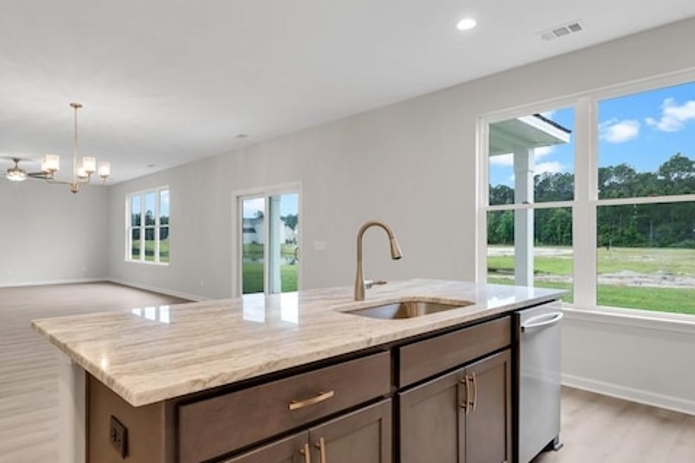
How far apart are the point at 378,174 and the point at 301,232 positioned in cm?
157

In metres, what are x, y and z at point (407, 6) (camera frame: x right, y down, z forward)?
(0.38, -1.46, 2.90)

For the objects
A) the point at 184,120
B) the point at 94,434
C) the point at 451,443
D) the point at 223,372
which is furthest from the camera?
the point at 184,120

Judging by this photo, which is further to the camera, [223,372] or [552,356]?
[552,356]

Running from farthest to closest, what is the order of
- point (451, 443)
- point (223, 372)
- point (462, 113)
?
1. point (462, 113)
2. point (451, 443)
3. point (223, 372)

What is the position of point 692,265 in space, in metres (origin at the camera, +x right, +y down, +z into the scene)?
(2.40, 0.24, 3.30)

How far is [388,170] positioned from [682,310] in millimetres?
2795

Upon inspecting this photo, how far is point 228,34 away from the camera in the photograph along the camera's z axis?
3.17 m

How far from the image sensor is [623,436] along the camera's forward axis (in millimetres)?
2767

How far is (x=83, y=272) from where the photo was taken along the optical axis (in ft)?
35.8

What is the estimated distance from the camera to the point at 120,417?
1.08 meters

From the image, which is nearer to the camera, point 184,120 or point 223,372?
point 223,372

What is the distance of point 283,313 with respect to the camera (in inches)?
69.2

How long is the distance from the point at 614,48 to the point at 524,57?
0.61 meters

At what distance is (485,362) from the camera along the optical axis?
6.30 ft

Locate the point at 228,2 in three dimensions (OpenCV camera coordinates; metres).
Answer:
(-0.77, -1.47, 2.75)

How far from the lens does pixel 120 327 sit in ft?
4.58

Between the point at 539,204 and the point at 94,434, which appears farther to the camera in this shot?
the point at 539,204

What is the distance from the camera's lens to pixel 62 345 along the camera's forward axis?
1.19 m

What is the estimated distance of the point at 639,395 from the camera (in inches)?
132

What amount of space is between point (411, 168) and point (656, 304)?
7.79 ft

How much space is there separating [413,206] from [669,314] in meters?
2.27

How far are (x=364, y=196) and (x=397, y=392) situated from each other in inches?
151
